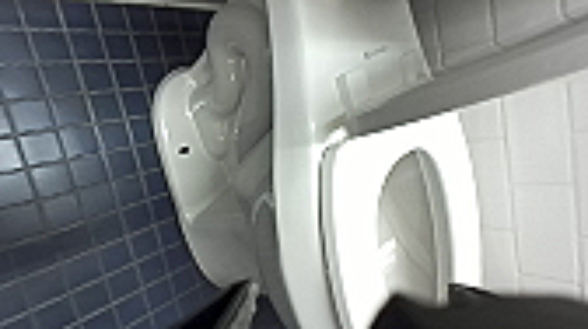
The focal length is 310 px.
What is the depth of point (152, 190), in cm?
61.7
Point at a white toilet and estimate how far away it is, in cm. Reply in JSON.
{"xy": [327, 211], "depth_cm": 29.5}
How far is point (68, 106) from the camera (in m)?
0.526
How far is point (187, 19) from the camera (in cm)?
69.1
